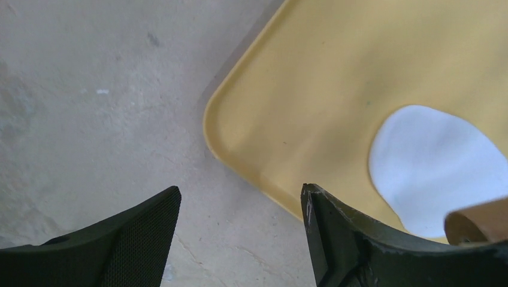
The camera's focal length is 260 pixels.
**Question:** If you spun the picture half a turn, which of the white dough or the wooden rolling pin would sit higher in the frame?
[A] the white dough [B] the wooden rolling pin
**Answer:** [B]

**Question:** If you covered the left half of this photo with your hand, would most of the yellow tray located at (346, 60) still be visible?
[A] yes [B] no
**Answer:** [A]

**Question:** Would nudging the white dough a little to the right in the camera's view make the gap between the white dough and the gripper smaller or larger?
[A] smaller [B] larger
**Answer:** [B]

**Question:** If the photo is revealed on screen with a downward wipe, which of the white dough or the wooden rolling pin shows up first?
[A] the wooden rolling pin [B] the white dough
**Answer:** [B]

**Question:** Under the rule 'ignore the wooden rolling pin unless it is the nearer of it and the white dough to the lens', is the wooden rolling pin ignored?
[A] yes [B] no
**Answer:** [B]

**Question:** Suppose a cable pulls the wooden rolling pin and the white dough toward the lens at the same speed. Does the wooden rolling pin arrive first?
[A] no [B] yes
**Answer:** [B]

